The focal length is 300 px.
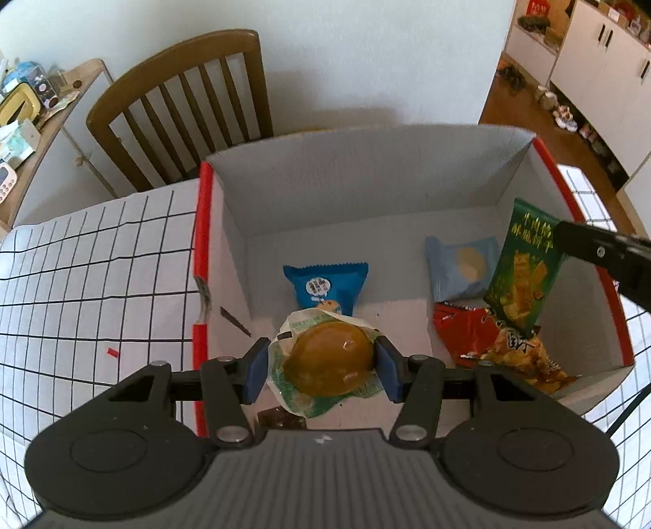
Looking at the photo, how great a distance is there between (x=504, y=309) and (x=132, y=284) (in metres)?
0.347

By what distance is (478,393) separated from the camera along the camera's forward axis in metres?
0.073

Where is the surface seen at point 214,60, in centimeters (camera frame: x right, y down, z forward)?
(-27.2, -53.0, 59.9)

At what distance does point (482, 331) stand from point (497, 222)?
0.522 feet

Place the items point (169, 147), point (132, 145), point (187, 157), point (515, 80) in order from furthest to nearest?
point (515, 80)
point (187, 157)
point (169, 147)
point (132, 145)

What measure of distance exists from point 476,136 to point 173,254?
0.311 metres

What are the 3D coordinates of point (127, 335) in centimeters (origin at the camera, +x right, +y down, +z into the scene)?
(-19.8, 6.5, 26.0)

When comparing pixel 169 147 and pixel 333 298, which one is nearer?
pixel 333 298

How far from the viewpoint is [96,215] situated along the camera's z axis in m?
0.329

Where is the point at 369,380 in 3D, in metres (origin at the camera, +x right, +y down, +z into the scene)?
(0.021, 0.048, 0.128)

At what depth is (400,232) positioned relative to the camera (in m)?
0.288

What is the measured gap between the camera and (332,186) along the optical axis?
24.8cm

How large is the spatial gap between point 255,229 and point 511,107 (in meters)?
2.192

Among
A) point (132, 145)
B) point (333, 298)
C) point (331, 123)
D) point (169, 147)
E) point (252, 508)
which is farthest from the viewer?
point (331, 123)

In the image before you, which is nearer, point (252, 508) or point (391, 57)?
point (252, 508)

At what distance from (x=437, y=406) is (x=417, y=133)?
0.664 ft

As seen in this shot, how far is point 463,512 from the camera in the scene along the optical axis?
35 millimetres

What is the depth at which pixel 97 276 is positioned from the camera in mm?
290

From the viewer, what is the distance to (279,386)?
5.18 inches

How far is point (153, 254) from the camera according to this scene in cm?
29.7

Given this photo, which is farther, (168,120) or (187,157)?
(187,157)

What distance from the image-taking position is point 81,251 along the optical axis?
307 millimetres

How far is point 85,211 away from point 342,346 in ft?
1.389
